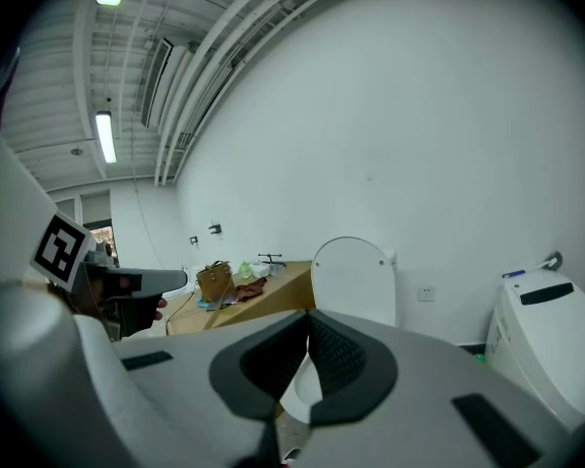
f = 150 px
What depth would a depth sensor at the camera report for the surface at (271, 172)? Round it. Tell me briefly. The depth of the surface at (271, 172) is 1.1 m.
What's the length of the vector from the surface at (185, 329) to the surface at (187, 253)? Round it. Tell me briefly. The distance separating the surface at (185, 329) and the surface at (187, 253) is roughly 3.6 m.
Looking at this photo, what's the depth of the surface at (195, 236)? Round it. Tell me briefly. The camera is separated from the surface at (195, 236) by 2.6 m.
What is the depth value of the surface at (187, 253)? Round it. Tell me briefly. Measured from the camera, the surface at (187, 253) is 3.3 m away.
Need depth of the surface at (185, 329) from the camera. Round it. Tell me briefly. The estimated depth of the surface at (185, 329) from the camera is 0.4 m.
